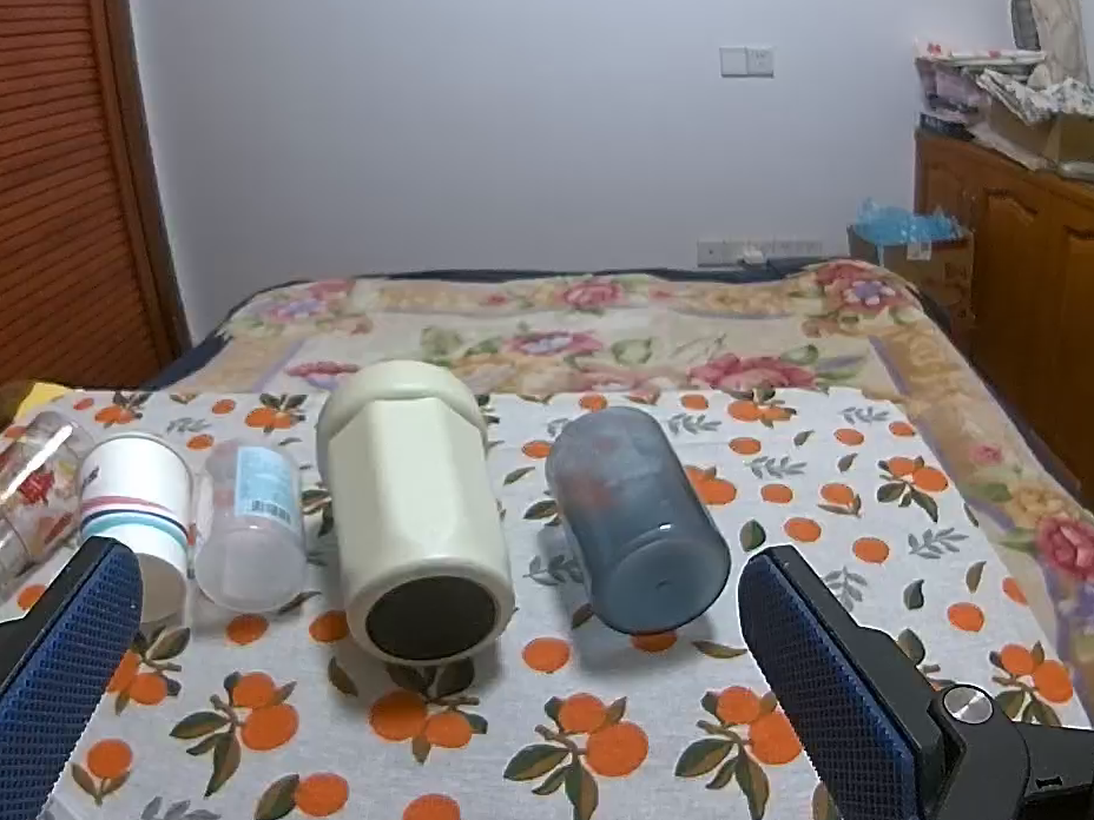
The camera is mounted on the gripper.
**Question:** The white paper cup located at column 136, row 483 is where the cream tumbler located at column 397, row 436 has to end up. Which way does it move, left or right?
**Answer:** left

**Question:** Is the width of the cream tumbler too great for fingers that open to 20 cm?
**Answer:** no

